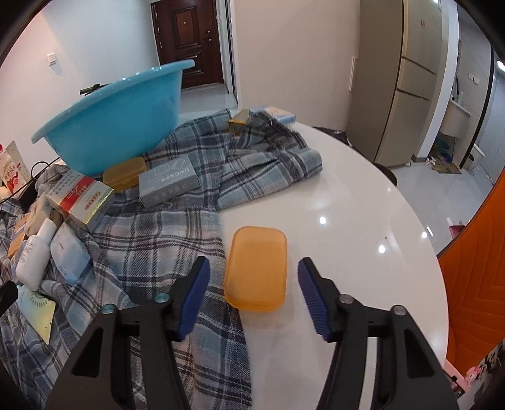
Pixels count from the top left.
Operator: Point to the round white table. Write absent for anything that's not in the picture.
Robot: 363,221
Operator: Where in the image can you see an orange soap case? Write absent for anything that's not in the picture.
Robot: 257,268
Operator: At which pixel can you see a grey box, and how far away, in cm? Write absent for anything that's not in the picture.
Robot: 169,181, 18 cm
